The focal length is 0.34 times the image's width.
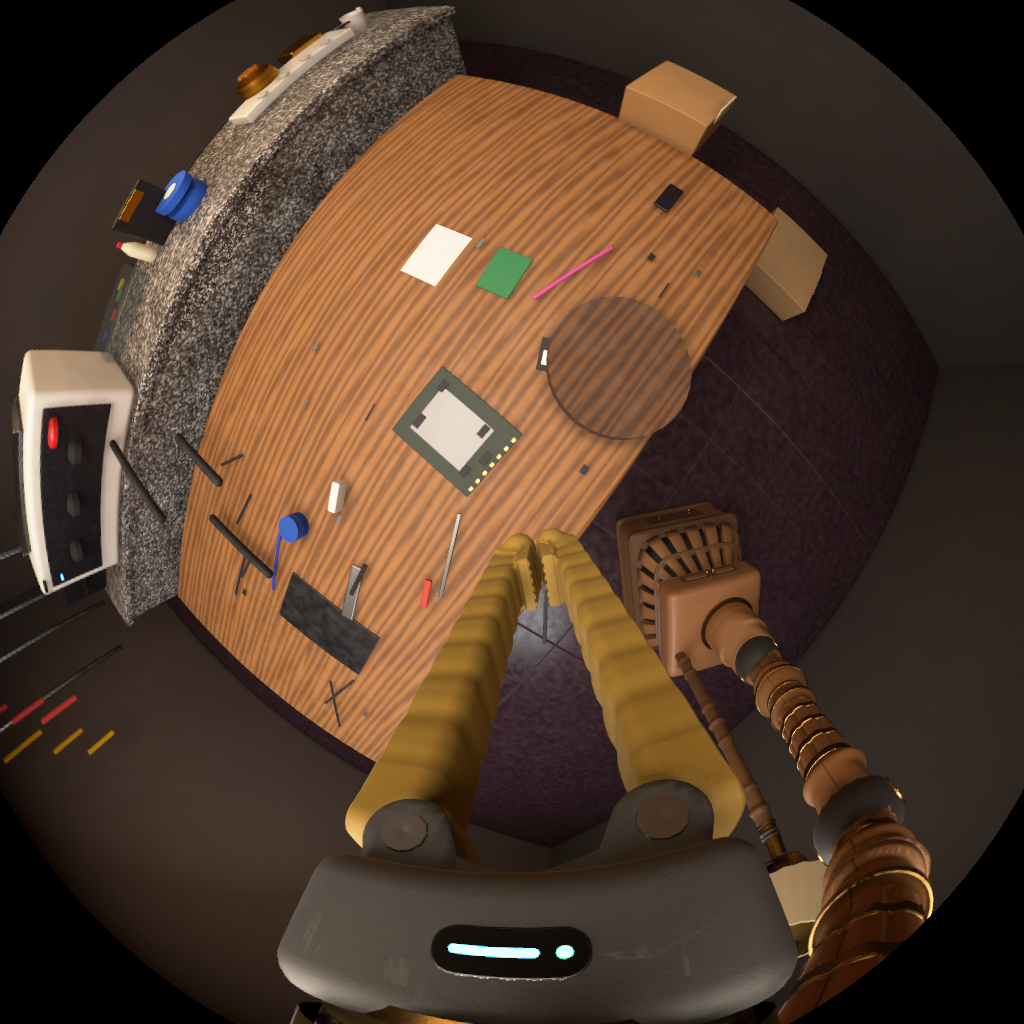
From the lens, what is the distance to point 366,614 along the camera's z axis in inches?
40.67

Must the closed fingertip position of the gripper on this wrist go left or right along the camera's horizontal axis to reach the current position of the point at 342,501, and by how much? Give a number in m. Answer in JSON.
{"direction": "left", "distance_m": 0.513}

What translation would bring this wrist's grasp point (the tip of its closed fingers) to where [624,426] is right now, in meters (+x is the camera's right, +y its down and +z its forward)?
(0.250, -0.237, 0.559)

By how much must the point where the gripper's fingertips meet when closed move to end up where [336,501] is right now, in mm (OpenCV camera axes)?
(-514, -63, 677)

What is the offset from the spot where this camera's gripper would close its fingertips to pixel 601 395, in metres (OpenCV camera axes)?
(0.193, -0.308, 0.548)

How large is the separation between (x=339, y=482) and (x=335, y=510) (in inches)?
3.20

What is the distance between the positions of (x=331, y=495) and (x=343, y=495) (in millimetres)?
42

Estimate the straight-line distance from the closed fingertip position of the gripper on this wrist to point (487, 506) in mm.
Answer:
699

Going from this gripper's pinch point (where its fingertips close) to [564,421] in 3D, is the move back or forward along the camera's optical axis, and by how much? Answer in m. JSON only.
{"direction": "forward", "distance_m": 0.629}

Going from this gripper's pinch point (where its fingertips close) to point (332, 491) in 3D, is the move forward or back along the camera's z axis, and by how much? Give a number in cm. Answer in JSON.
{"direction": "forward", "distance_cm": 66.9}

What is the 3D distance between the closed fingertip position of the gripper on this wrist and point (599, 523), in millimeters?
1503

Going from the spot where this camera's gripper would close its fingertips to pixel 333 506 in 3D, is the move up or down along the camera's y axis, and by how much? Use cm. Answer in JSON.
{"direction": "up", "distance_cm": 4.9}

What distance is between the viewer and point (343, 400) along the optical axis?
0.89 meters

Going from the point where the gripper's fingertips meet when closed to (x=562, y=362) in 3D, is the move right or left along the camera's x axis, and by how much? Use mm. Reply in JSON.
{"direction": "right", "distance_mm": 101}

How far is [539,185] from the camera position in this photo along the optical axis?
0.71 meters

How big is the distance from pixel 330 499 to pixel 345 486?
5.9 centimetres

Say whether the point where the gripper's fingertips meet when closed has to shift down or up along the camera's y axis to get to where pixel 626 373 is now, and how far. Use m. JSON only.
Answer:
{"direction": "up", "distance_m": 0.363}

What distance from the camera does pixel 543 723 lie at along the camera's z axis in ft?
6.51

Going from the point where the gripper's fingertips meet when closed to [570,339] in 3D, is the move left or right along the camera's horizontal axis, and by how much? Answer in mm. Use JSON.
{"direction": "right", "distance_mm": 121}

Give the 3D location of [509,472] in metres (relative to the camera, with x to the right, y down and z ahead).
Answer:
(-0.006, -0.102, 0.899)
